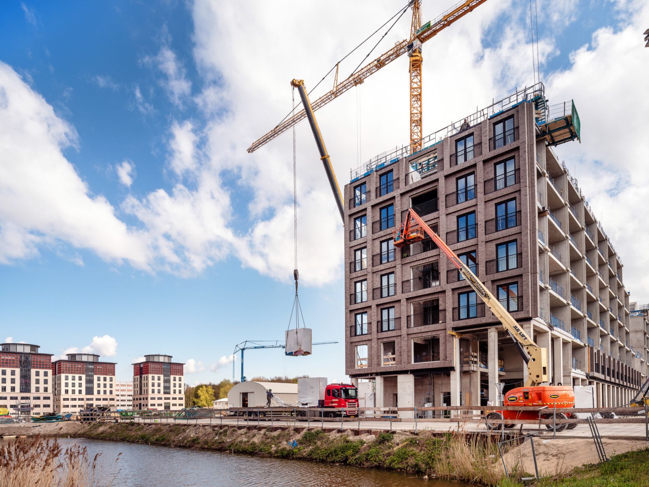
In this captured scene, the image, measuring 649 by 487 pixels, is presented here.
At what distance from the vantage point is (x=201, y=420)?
49016 millimetres

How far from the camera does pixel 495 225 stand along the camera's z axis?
1720 inches

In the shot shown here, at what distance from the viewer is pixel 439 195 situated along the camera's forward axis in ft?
158

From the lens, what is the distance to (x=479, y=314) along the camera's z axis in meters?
43.3

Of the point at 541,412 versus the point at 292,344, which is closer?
the point at 541,412

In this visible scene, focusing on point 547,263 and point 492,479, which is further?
point 547,263

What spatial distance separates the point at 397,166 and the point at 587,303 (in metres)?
27.6

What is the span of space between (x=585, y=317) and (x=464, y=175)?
2017cm

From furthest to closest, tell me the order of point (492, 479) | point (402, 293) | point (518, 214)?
point (402, 293)
point (518, 214)
point (492, 479)

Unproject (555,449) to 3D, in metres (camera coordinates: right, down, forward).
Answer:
(8.12, 7.24, 18.83)

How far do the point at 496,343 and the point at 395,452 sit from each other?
21.4 metres

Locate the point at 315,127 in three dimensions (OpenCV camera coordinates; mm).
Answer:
(-783, -10626, 49427)

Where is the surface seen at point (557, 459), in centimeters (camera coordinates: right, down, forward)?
(776, 716, 1784)

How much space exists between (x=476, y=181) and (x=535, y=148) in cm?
539

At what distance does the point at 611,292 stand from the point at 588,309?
12.7 meters

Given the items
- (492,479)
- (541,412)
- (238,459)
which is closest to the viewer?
(492,479)

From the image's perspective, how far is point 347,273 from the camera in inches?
2226

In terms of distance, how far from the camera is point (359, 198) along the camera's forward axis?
2255 inches

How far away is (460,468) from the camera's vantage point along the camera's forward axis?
19.8 metres

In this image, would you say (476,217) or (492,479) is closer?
(492,479)

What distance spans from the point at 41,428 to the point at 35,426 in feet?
6.70

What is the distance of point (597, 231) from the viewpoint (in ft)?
217

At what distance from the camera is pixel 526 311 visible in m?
40.2
